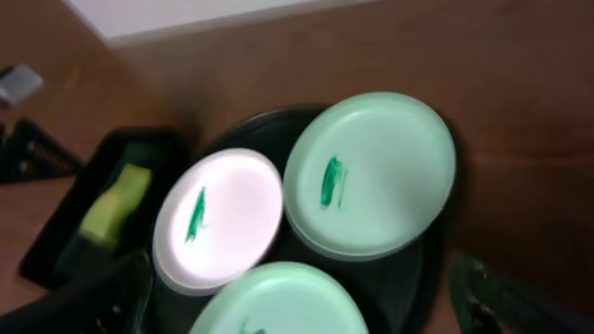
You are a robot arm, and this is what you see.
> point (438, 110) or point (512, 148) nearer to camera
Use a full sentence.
Comparing point (438, 110) and point (512, 148), the smaller distance from the camera belongs to point (512, 148).
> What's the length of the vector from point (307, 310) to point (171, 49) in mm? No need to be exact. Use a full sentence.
Point (307, 310) and point (171, 49) sit about 694 mm from each other.
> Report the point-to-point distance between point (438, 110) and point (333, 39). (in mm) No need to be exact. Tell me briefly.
Straight-line distance, point (438, 110) to point (333, 39): 236 mm.
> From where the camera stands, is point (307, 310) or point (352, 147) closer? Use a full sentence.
From the camera's viewpoint, the closer of point (307, 310) and point (352, 147) is point (307, 310).
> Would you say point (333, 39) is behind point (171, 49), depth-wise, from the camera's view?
No.
